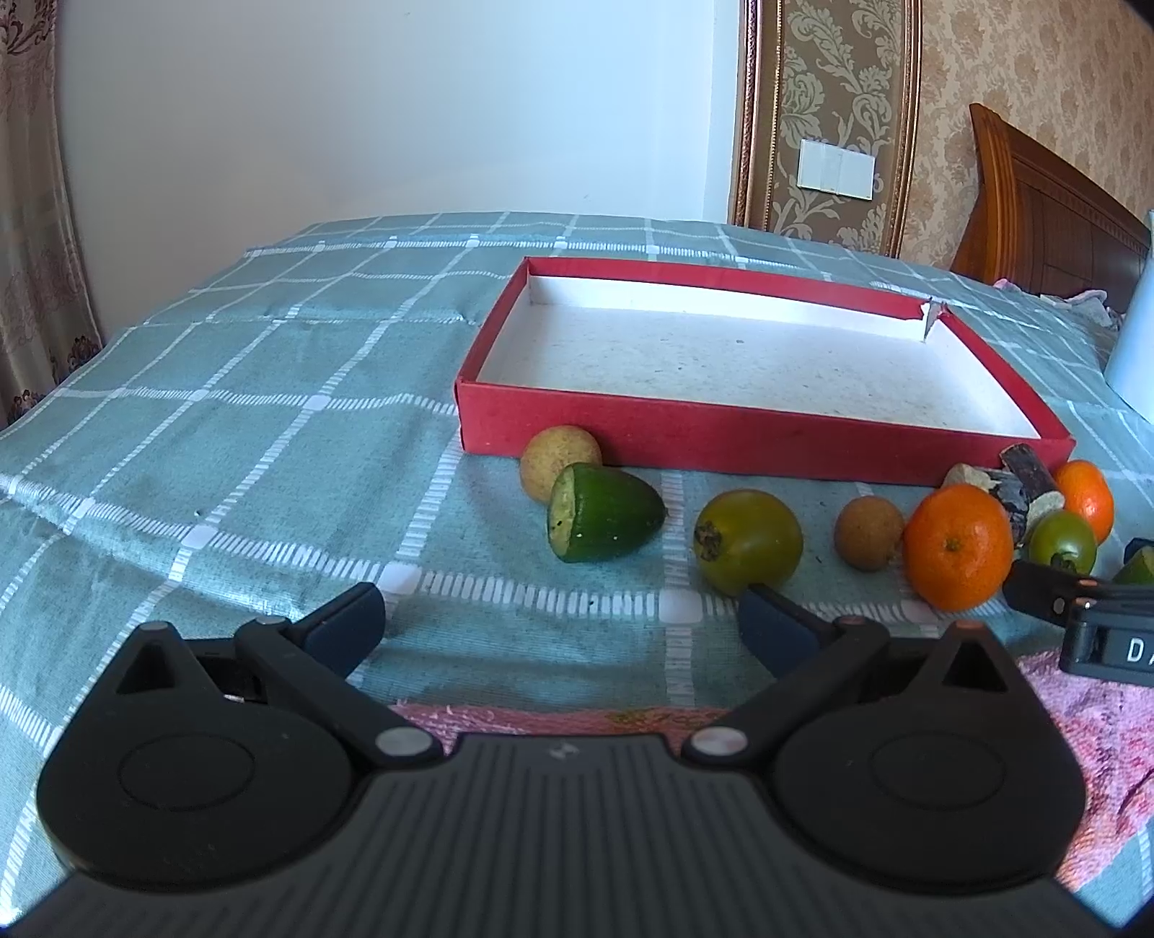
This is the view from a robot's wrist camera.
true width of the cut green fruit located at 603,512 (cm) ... 3.9
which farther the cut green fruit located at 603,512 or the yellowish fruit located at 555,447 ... yellowish fruit
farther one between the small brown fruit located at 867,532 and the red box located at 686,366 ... red box
